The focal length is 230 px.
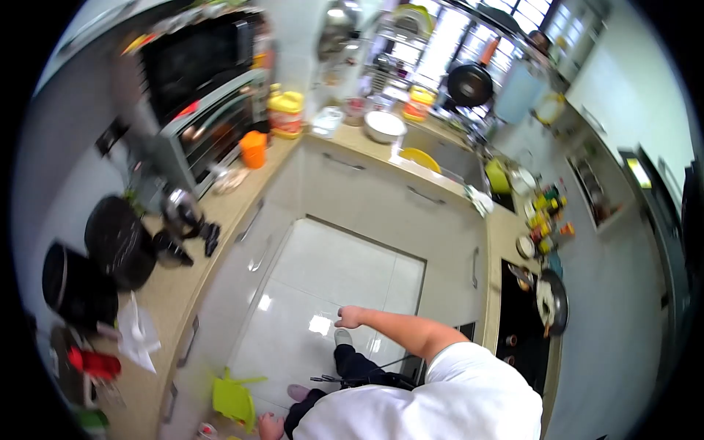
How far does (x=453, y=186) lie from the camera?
40.15 inches

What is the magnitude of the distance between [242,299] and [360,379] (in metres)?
0.803

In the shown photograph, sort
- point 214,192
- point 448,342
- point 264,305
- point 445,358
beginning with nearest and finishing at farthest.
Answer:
point 445,358
point 448,342
point 214,192
point 264,305

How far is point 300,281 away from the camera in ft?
4.682

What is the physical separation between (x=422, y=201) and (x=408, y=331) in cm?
85.5

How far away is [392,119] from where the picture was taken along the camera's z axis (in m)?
1.042

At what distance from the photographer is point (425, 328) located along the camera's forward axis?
40.0 centimetres

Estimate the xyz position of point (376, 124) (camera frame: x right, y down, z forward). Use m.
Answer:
(0.095, -0.431, 0.995)

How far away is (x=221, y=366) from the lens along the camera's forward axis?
835mm

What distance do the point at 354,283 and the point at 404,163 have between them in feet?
2.820

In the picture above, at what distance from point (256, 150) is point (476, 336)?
1108 mm

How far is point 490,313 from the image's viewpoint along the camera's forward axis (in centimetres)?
71.4

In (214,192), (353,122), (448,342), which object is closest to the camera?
(448,342)

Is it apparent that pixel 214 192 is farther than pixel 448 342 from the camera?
Yes

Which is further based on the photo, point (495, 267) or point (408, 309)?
point (408, 309)

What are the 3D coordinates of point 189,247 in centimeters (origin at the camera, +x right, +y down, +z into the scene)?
(-54.3, 10.2, 58.2)

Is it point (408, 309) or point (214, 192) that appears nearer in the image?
point (214, 192)

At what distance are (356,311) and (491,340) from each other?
54.7 cm

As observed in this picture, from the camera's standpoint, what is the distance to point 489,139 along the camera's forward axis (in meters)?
1.257

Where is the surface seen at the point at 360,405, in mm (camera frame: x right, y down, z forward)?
(6, 302, 267)

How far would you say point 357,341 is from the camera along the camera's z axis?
4.352 ft

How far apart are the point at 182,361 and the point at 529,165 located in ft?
6.605

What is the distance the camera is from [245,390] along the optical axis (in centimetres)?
81.0
